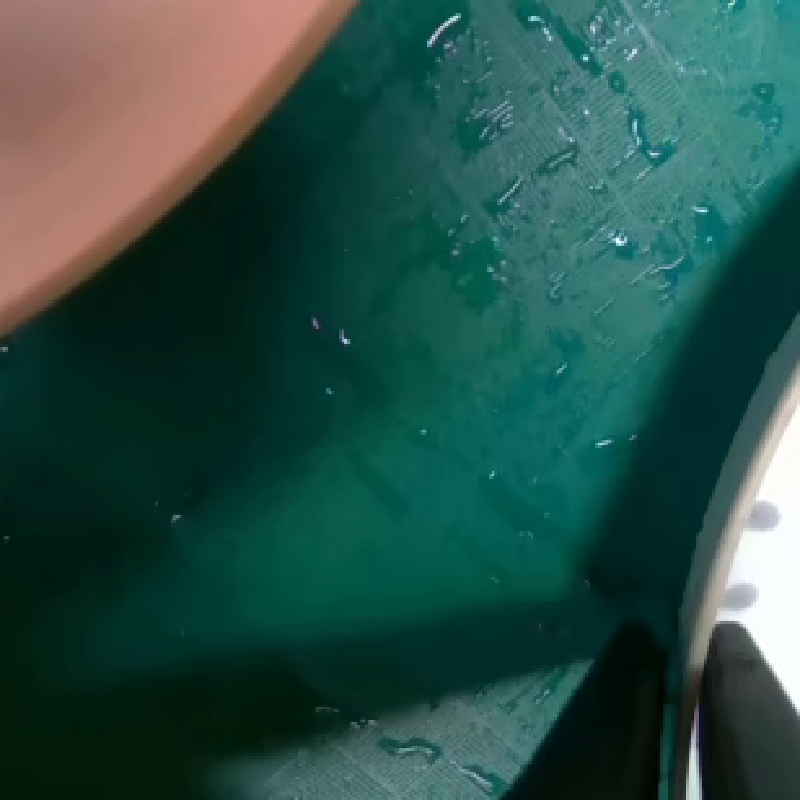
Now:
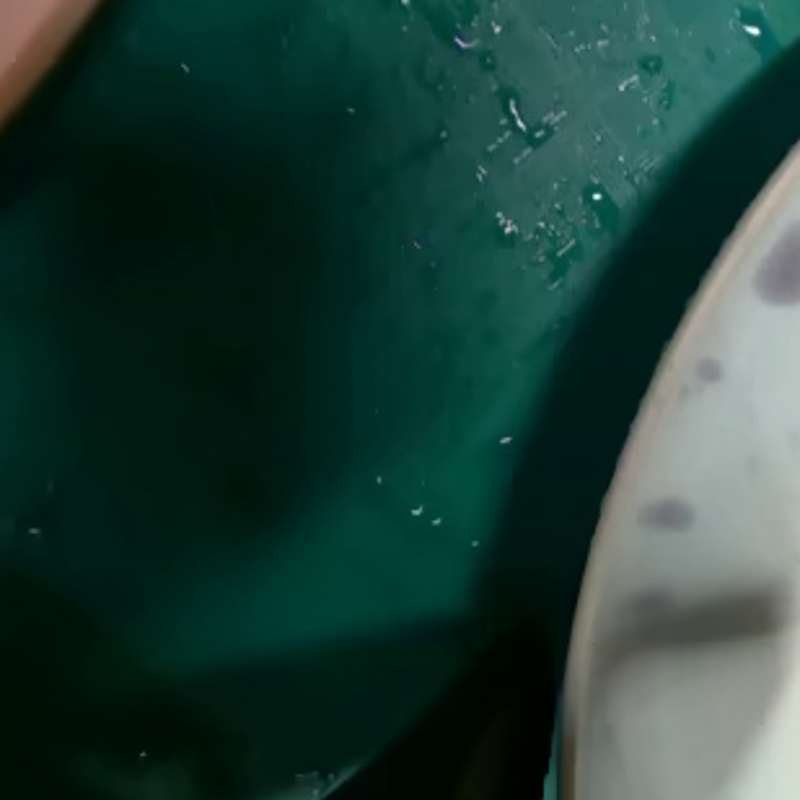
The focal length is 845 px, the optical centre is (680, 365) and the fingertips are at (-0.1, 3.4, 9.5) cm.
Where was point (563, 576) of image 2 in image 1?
[661, 575]
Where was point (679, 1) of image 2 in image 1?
[792, 32]
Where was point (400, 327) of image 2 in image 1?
[523, 333]
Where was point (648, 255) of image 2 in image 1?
[753, 270]
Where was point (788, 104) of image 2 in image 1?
out of view
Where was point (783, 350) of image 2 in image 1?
out of view
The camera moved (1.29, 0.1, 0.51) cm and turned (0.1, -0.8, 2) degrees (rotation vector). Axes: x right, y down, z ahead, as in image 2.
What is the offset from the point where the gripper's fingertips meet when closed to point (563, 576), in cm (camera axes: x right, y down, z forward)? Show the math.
Match in image 1: (661, 575)
Lens distortion: small
With the camera's turn undone = (661, 575) rotated by (-0.1, 0.8, -2) degrees = (680, 577)
Parallax in x = 680 − 563 = 117 px
Pixels from centre = 680 − 680 = 0 px
Depth = (focal length × move right − pixels from centre × move ahead) / parallax = (845 × 1.29 − 0 × 0.51) / 117 = (1090.05 − 0) / 117 = 1090.05 / 117 = 9.3 cm
Right of the camera = (x − centre x) × depth / focal length = (563 − 680) × 9.3 / 845 = -1.3 cm
Down from the camera = (y − centre y) × depth / focal length = (576 − 365) × 9.3 / 845 = 2.3 cm
From the fingertips = (right, down, depth) − fingertips = (-1.3, 2.3, 9.3) − (-0.1, 3.4, 9.5) = (-1.2, -1.1, -0.2) cm
Between the fingers? maybe
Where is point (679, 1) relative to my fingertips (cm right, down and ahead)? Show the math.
Match in image 1: (792, 32)
Lens distortion: small
With the camera's turn undone = (792, 32) rotated by (-0.1, 0.8, -2) degrees = (792, 29)
Parallax in x = 792 − 679 = 113 px
Pixels from centre = 792 − 680 = 112 px
Depth = (focal length × move right − pixels from centre × move ahead) / parallax = (845 × 1.29 − 112 × 0.51) / 113 = (1090.05 − 57.12) / 113 = 1032.93 / 113 = 9.1 cm
Right of the camera = (x − centre x) × depth / focal length = (679 − 680) × 9.1 / 845 = 0.0 cm
Down from the camera = (y − centre y) × depth / focal length = (1 − 365) × 9.1 / 845 = -3.9 cm
From the fingertips = (right, down, depth) − fingertips = (0.0, -3.9, 9.1) − (-0.1, 3.4, 9.5) = (0.1, -7.3, -0.4) cm
Between the fingers? no
